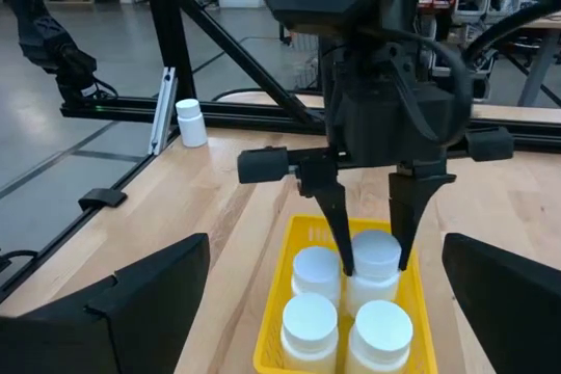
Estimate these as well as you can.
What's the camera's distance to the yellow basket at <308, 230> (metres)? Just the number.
0.319
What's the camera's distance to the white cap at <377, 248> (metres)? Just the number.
0.242
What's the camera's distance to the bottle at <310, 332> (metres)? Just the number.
0.210
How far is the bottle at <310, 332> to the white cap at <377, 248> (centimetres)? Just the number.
7.6
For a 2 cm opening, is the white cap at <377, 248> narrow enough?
no
